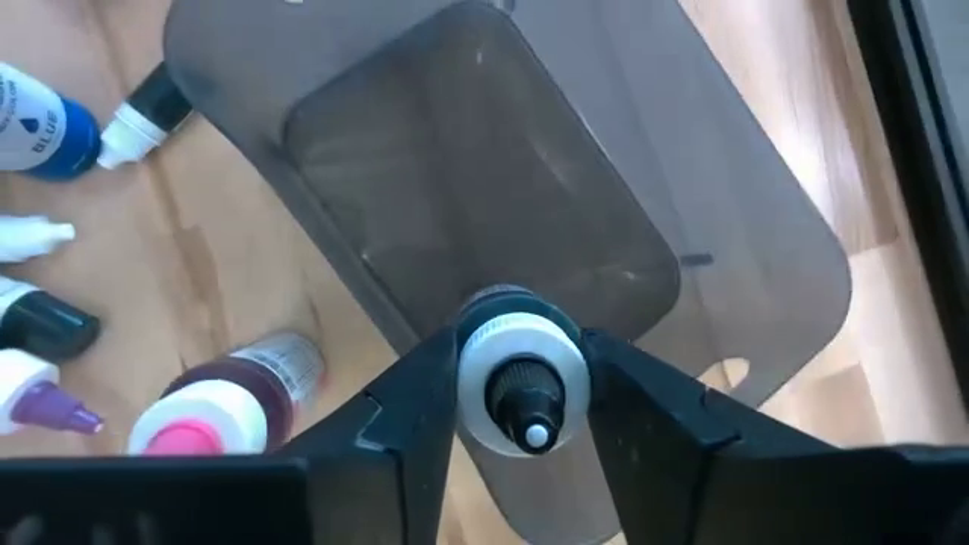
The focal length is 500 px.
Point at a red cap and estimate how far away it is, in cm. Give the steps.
Pixel: (186, 438)
Edge pixels: (155, 437), (218, 437)
Size in the image = 218 - 155 = 63 px
True size ≈ 1.4 cm
Distance = focal length × true size / size in the image = 500 × 1.4 / 63 = 11.1 cm
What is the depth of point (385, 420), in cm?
6.5
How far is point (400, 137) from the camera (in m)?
0.217
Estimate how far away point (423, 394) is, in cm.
7.4
